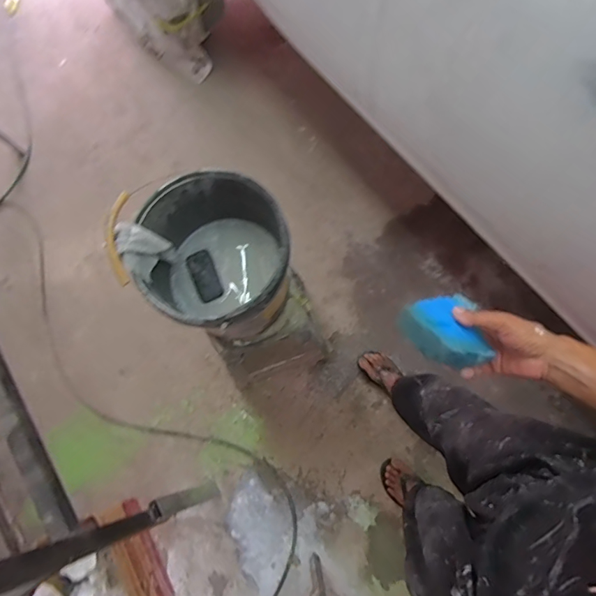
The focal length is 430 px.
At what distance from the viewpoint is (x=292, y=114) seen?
1.778m

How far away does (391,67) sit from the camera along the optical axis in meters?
0.808

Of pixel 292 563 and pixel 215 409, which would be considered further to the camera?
pixel 215 409

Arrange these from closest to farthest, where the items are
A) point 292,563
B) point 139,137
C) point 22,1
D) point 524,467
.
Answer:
point 524,467, point 292,563, point 139,137, point 22,1

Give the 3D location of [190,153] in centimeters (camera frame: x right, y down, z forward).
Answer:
(-44.2, -59.5, 176.3)

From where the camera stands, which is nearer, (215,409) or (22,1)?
(215,409)

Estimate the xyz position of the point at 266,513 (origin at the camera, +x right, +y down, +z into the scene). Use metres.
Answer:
(-0.099, 0.689, 1.367)

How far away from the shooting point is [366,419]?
4.689ft

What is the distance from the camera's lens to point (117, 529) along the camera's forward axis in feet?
2.781

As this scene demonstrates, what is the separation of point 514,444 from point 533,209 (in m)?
0.411

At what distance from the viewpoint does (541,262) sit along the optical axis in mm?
853

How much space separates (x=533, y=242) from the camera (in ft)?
2.738

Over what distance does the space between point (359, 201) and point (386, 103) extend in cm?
73.2

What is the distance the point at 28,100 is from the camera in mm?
1739

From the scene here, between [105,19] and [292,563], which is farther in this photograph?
[105,19]

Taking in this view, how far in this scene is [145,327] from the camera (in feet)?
5.102

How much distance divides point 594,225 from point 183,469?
1.312 metres

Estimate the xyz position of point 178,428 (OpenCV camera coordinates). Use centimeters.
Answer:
(-40.8, 44.4, 145.6)

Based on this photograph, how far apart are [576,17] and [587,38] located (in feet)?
0.086

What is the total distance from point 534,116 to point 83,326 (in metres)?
1.525

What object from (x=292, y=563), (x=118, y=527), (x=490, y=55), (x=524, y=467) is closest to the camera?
(x=524, y=467)

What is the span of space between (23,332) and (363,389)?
1204mm

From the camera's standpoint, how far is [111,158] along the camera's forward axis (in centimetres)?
179.1
